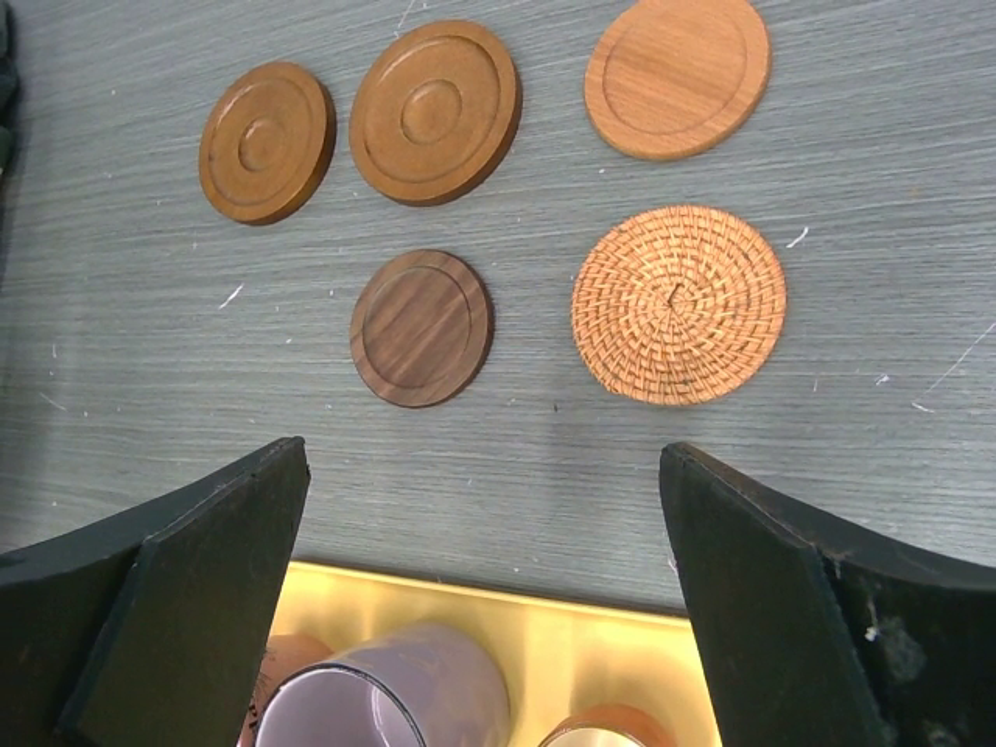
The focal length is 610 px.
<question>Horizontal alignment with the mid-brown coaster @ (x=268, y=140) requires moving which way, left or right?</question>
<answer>left</answer>
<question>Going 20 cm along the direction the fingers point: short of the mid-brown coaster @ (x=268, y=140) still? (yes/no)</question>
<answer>yes</answer>
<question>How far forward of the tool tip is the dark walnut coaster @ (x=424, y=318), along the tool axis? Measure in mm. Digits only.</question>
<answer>164</answer>
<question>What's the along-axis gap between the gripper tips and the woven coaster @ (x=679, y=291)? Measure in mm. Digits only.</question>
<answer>136</answer>
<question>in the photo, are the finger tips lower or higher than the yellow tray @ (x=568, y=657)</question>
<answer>higher</answer>
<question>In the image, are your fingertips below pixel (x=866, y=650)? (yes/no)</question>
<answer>no</answer>
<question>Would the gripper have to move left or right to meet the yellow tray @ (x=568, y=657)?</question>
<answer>right</answer>
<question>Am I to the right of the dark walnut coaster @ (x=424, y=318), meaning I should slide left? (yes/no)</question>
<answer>yes</answer>
